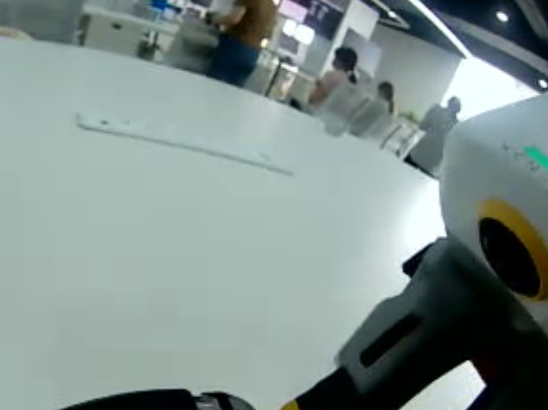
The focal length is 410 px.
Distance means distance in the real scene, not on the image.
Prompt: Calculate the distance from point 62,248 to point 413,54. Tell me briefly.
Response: The distance separating point 62,248 and point 413,54 is roughly 6820 millimeters.

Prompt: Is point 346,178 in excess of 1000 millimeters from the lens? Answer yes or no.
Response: No

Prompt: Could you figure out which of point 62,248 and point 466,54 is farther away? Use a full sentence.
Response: From the camera's viewpoint, the farther of point 62,248 and point 466,54 is point 466,54.

